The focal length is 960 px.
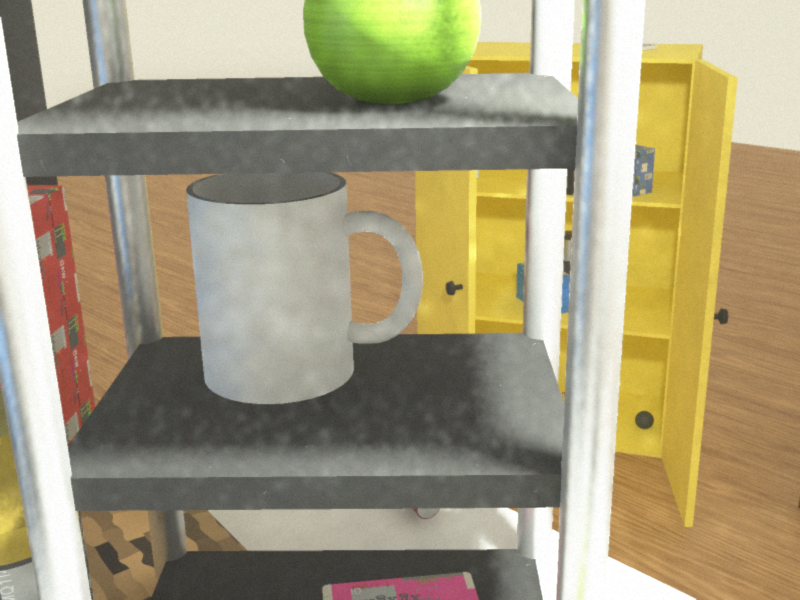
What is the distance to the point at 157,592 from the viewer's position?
1.791ft

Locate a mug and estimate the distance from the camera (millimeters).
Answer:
[285,283], 434 millimeters

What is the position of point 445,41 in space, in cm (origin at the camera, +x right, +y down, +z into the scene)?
(1.7, -9.8, 36.1)

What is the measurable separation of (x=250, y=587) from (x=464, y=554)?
0.128m

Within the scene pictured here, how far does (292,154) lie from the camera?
1.129ft

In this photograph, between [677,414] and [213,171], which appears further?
[677,414]

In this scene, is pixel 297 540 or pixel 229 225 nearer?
pixel 229 225

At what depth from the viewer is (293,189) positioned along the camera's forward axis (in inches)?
19.29

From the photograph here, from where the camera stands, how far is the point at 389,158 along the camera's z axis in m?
0.344

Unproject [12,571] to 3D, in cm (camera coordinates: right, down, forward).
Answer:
(-17.7, 12.4, 43.7)

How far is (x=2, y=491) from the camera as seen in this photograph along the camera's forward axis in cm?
43.4

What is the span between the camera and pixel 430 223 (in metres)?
1.875

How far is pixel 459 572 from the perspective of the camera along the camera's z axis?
55.8 cm

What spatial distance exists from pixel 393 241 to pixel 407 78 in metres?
0.101

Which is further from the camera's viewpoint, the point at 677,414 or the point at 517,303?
the point at 517,303

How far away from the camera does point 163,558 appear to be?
0.573 m

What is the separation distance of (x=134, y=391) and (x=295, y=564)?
0.165 m

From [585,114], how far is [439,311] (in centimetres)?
156.7
